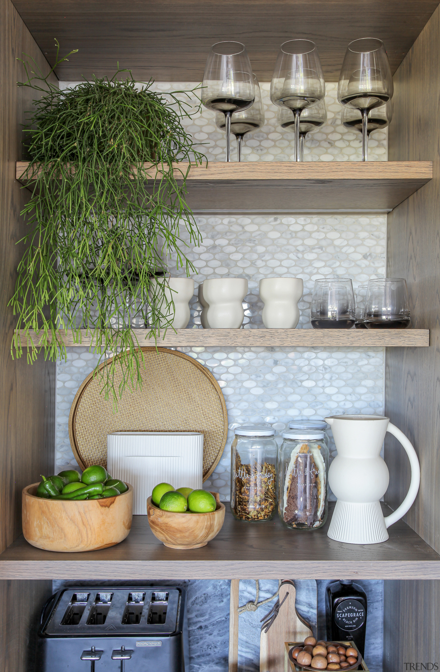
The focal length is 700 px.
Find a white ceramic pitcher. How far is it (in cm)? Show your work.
Pixel: (364, 478)
Edge pixels: (363, 543), (365, 415)
Size in the image = √((365 - 363)² + (543 - 415)²) = 128 px
True size ≈ 24.0 cm
Distance = focal length × true size / size in the image = 700 × 24.0 / 128 = 131.2 cm
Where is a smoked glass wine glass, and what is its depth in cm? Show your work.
Pixel: (365, 80)
Edge pixels: (362, 160), (367, 37)
Size in the image = √((367 - 362)² + (160 - 37)²) = 123 px
True size ≈ 23.0 cm
Distance = focal length × true size / size in the image = 700 × 23.0 / 123 = 130.9 cm
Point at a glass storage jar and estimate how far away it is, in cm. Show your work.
Pixel: (253, 472)
Edge pixels: (252, 519), (254, 425)
Size in the image = √((254 - 252)² + (519 - 425)²) = 94 px
True size ≈ 19.2 cm
Distance = focal length × true size / size in the image = 700 × 19.2 / 94 = 143.0 cm
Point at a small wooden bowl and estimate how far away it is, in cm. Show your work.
Pixel: (75, 521)
Edge pixels: (21, 522), (130, 521)
Size in the image = √((130 - 21)² + (522 - 521)²) = 109 px
True size ≈ 19.4 cm
Distance = focal length × true size / size in the image = 700 × 19.4 / 109 = 124.6 cm
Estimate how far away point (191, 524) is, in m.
1.248
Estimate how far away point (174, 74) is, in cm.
150.9
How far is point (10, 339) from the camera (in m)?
1.301
